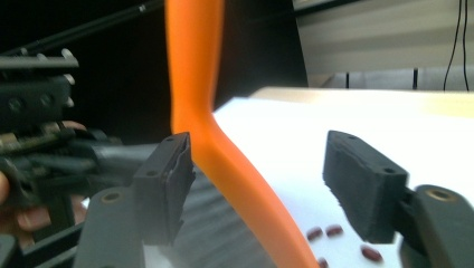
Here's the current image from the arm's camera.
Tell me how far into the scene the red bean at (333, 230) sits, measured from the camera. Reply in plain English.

The depth is 9.1 inches.

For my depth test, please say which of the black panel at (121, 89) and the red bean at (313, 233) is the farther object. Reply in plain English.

The more distant is the black panel.

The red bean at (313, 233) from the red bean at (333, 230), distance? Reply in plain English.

0.8 inches

